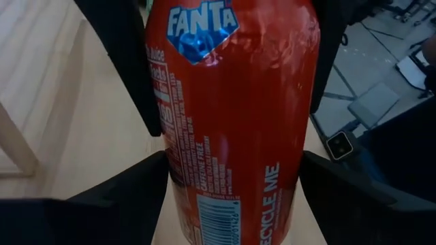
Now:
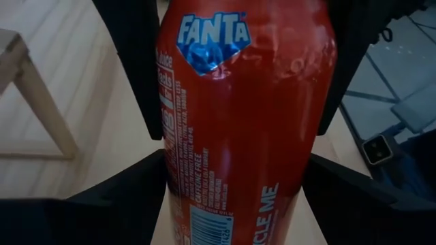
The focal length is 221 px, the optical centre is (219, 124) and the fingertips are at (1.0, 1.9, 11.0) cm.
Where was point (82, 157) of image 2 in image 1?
[44, 173]
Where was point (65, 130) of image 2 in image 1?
[23, 144]
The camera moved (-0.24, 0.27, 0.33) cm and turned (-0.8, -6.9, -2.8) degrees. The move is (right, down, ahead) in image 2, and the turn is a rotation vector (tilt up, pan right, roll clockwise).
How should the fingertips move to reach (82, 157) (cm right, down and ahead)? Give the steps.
Match in image 1: (44, 173)
Lens distortion: small
With the camera's turn undone = (44, 173) rotated by (0.8, 6.9, 2.8) degrees = (82, 159)
Disparity in y = 159 - 157 = 2 px, too small to triangulate
Depth: about 28.1 cm
Right of the camera: about -17.6 cm
Down from the camera: about 4.2 cm
Offset = (right, down, depth) - fingertips = (-17.6, 4.2, 28.1) - (1.0, 1.9, 11.0) = (-18.6, 2.3, 17.1) cm
If I closed now, would that point be between the fingertips? no
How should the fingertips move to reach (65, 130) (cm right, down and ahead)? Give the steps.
Match in image 1: (23, 144)
Lens distortion: small
With the camera's turn undone = (23, 144) rotated by (0.8, 6.9, 2.8) degrees = (66, 131)
Disparity in x = 66 - 65 = 1 px, too small to triangulate
Depth: about 24.8 cm
Right of the camera = (x - centre x) * depth / focal length = (65 - 219) * 24.8 / 221 = -17.3 cm
Down from the camera = (y - centre y) * depth / focal length = (130 - 124) * 24.8 / 221 = 0.7 cm
Offset = (right, down, depth) - fingertips = (-17.3, 0.7, 24.8) - (1.0, 1.9, 11.0) = (-18.3, -1.2, 13.8) cm
If I closed now, would that point be between the fingertips? no
